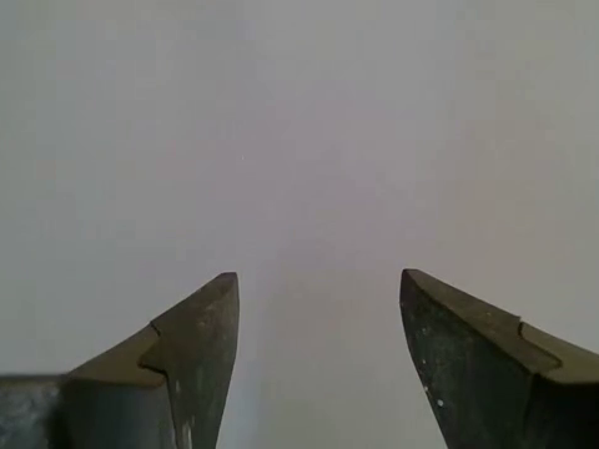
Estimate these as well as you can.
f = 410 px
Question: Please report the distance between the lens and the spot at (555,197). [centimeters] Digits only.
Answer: 26.3

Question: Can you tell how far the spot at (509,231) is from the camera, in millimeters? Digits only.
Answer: 257

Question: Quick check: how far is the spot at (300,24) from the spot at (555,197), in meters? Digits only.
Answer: 0.218

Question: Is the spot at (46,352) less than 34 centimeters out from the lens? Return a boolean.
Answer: true

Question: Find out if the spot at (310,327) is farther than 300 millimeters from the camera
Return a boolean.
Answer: false

